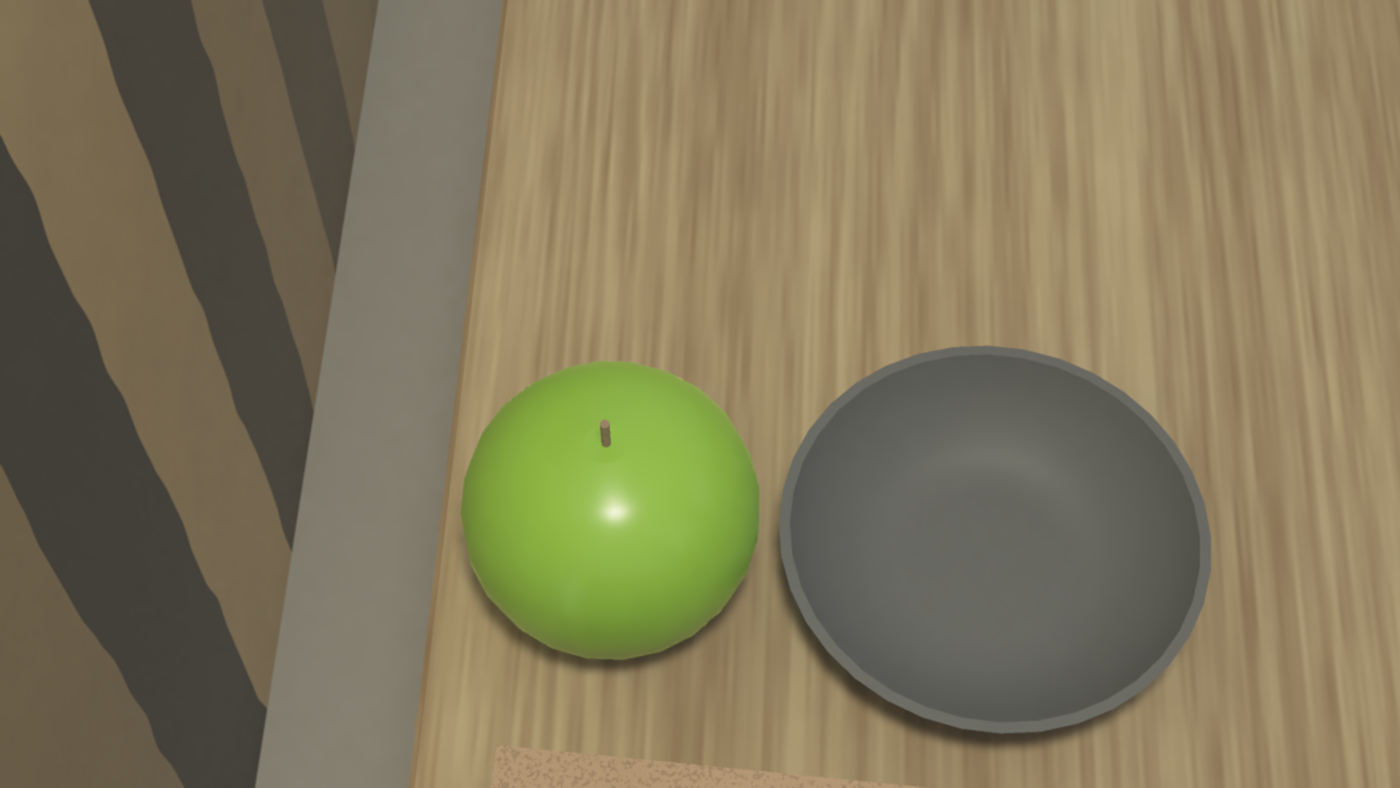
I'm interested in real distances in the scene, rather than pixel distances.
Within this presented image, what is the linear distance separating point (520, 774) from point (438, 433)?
0.934 metres

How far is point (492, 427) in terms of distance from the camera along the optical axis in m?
0.574

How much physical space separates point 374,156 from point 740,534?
40.52 inches

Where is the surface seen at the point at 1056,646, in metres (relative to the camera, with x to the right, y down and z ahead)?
(0.099, 0.070, 0.602)

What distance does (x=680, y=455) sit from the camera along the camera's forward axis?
0.556 metres

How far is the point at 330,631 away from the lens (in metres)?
1.360

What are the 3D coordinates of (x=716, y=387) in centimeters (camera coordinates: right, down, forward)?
(0.5, -0.2, 64.8)

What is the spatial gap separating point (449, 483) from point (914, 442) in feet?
0.447

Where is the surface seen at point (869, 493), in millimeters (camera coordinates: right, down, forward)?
(49, 29, 622)

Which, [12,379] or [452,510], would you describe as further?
[12,379]

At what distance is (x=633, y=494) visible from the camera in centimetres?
54.9

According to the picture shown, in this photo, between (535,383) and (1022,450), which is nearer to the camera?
(535,383)

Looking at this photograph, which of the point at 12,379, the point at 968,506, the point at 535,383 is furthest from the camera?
the point at 12,379

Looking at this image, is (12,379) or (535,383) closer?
(535,383)

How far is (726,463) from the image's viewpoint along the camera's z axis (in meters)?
0.565

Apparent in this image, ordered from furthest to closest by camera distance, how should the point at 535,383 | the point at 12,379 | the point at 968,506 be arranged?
the point at 12,379 > the point at 968,506 > the point at 535,383

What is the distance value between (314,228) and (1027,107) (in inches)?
31.49

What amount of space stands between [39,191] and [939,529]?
0.434m

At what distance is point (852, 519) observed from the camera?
2.025ft

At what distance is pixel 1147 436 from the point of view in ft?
2.002

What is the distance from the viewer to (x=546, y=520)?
55.0 cm

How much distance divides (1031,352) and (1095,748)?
114 mm

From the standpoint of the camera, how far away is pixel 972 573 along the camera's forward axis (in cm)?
61.3
